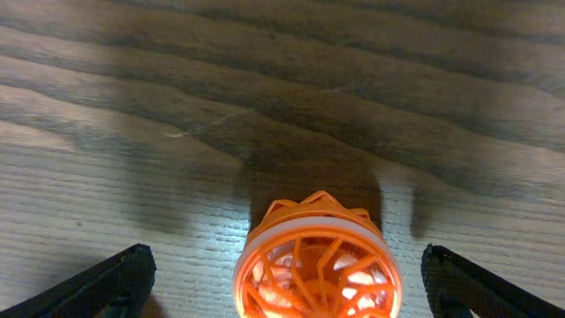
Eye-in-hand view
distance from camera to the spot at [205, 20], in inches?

about 3.4 in

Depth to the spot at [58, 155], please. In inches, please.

about 4.0 in

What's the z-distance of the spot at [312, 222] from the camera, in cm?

about 8.2 cm

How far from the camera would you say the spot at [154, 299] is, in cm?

about 11.9 cm

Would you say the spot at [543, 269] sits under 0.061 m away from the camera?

no

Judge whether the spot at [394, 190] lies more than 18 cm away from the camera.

no

